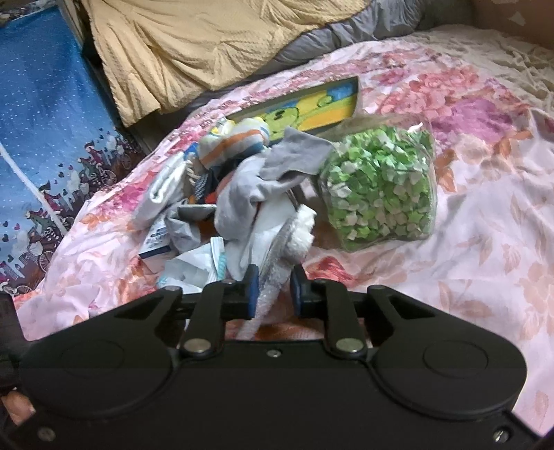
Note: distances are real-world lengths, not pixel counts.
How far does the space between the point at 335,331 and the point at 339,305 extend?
18 mm

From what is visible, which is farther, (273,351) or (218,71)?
(218,71)

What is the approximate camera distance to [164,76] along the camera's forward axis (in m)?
1.106

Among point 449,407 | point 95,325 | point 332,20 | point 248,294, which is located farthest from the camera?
point 332,20

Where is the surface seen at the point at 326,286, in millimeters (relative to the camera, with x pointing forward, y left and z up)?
(101, -18, -22)

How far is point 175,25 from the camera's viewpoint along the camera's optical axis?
40.41 inches

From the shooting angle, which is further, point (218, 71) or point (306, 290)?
point (218, 71)

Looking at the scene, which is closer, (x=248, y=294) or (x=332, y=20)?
(x=248, y=294)

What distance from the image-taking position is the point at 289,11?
2.837 feet

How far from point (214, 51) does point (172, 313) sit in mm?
1334

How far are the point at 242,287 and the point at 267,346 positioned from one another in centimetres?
4.6

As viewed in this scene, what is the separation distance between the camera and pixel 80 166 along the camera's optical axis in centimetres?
95.3

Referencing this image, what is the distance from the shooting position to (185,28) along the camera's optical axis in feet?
3.373

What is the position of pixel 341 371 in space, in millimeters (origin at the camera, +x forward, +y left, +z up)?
(50, -13, -31)

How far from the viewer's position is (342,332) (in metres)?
0.066

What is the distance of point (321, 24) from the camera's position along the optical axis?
2.764ft

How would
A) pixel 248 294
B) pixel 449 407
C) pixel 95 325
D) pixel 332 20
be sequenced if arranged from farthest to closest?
pixel 332 20 → pixel 248 294 → pixel 95 325 → pixel 449 407

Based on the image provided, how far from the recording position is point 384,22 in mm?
787

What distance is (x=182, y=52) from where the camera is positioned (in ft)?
3.376

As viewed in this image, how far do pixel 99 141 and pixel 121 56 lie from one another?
1.686ft

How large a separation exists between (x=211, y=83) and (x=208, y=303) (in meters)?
1.251

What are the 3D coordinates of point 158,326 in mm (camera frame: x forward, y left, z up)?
(66, 36, -29)
